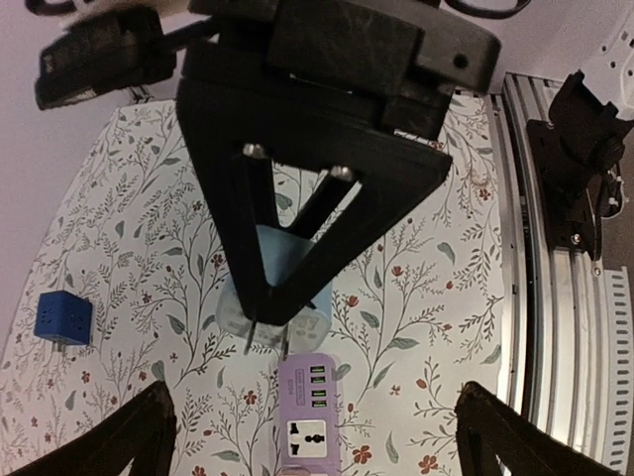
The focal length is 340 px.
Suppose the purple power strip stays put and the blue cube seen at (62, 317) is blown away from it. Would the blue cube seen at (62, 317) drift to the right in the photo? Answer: no
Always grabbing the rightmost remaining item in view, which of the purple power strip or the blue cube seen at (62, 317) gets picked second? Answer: the blue cube
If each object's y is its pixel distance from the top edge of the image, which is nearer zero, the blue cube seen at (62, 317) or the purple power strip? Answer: the blue cube
